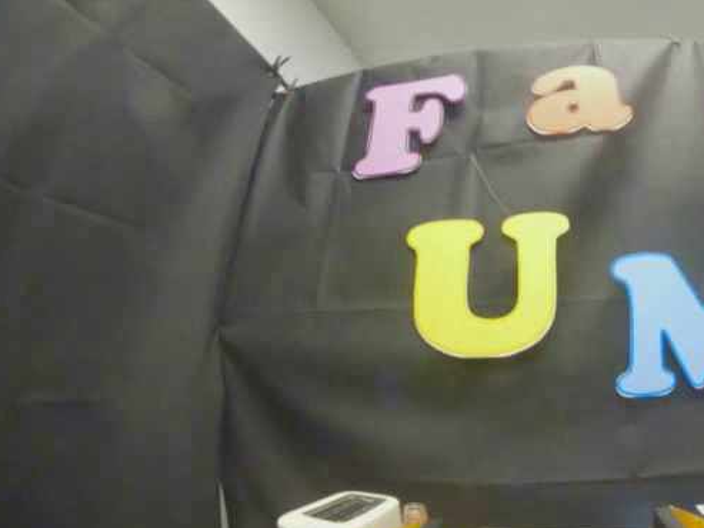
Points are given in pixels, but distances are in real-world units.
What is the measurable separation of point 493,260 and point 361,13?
87.36 inches

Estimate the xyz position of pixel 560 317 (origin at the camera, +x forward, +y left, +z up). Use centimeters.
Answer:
(83.6, -41.4, -12.0)

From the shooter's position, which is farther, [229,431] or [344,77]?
[344,77]

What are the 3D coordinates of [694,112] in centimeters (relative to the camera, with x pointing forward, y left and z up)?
(85.9, -80.4, 48.3)

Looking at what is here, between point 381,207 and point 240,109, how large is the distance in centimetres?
62.4

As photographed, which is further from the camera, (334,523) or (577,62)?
(577,62)

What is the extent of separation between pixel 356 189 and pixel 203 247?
43.4cm

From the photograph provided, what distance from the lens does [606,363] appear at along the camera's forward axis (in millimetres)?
763

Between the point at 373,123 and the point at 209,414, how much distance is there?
0.97m

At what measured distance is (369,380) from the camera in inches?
38.18

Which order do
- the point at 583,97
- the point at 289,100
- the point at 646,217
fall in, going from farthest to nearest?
1. the point at 289,100
2. the point at 583,97
3. the point at 646,217

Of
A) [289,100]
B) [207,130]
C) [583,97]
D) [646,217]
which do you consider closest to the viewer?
[646,217]

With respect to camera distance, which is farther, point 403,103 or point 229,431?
point 403,103

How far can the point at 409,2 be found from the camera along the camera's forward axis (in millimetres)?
2196

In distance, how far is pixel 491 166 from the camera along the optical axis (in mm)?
1059

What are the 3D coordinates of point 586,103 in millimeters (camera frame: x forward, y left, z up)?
(1010, -559, 498)

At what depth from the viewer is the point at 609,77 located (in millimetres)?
1014

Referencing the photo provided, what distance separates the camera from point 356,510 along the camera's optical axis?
0.69m

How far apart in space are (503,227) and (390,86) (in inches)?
27.17

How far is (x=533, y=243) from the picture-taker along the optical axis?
0.92m

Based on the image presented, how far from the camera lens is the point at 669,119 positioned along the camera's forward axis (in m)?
0.88

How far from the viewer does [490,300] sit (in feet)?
3.03

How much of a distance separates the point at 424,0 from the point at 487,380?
7.635ft
